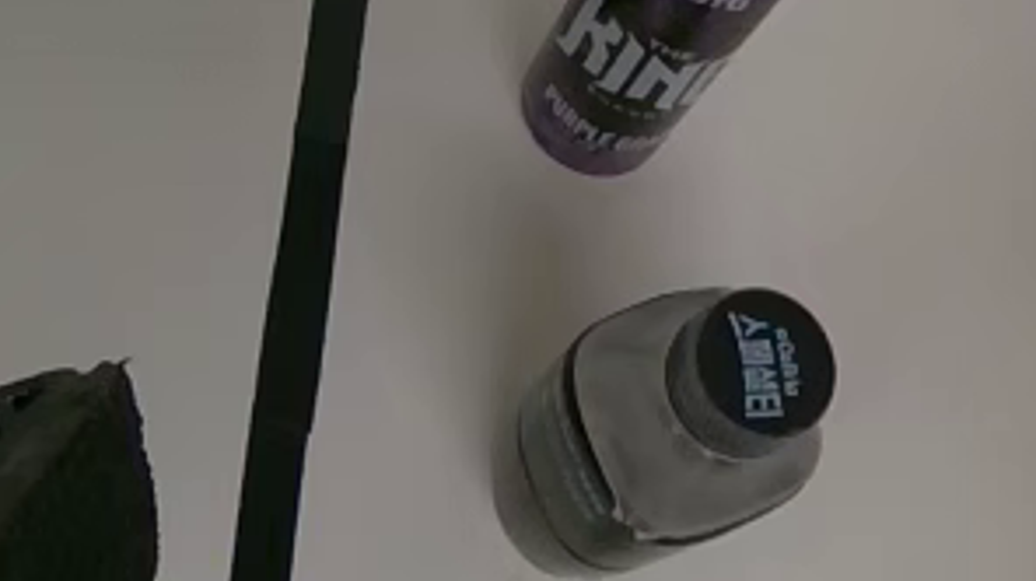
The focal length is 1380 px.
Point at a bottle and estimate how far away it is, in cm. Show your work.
Pixel: (670, 432)
Opposite edges: (623, 314), (709, 536)
Size in the image = sqrt((709 - 623)^2 + (536 - 314)^2) = 238 px
Physical size: about 6.3 cm
Distance = focal length * physical size / size in the image = 1380 * 6.3 / 238 = 36.5 cm
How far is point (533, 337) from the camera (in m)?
0.494
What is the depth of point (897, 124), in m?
0.584
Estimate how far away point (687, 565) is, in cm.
48.9
